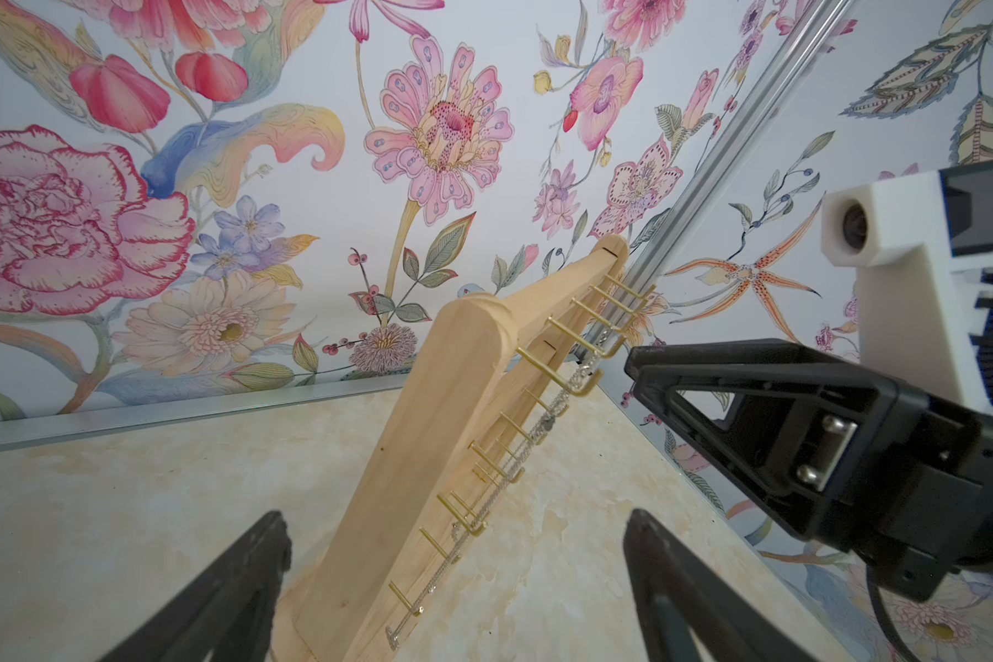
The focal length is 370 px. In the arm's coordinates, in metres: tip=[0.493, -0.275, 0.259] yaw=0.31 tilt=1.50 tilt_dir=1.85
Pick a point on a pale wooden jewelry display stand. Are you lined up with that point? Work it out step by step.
Pale wooden jewelry display stand: at (450, 456)
Where the gripper would land if it went straight down: below the picture
Offset right in the picture ≈ 0.000 m
Offset up in the picture ≈ 0.028 m
Picture right, in the arm's axes = (cos(yaw), sin(yaw)) = (cos(0.31), sin(0.31)) = (0.952, 0.305)
Picture up, in the arm's axes = (-sin(yaw), cos(yaw)) = (-0.305, 0.952)
Move = offset right * picture right + offset up * picture up = 0.000 * (0.952, 0.305) + 0.028 * (-0.305, 0.952) = (-0.009, 0.027) m
New position = tip + move = (0.493, -0.275) + (-0.009, 0.027) = (0.484, -0.248) m
Distance to move = sqrt((-0.009)^2 + 0.027^2) = 0.028 m
Lined up (within 0.02 m)? 0.028 >= 0.02, so no
